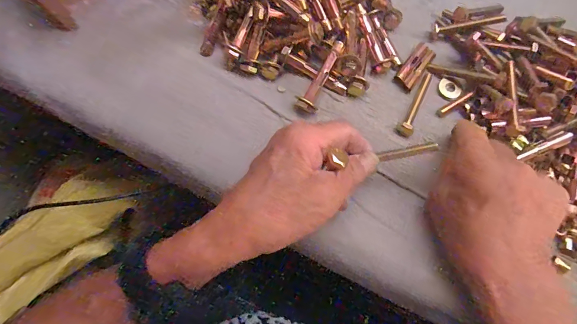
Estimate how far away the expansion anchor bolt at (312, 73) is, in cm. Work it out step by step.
Edges: (280, 54), (346, 89)
Physical size ≈ 6.3 cm
Size in the image = √((346 − 280)² + (89 − 54)²) = 75 px
Focal length ≈ 340 px
Distance = focal length × physical size ÷ size in the image = 340 × 6.3 ÷ 75 = 28.6 cm
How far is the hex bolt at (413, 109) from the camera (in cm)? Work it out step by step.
Edges: (432, 74), (400, 136)
Physical size ≈ 6.0 cm
Size in the image = √((432 − 400)² + (136 − 74)²) = 70 px
Distance = focal length × physical size ÷ size in the image = 340 × 6.0 ÷ 70 = 29.1 cm
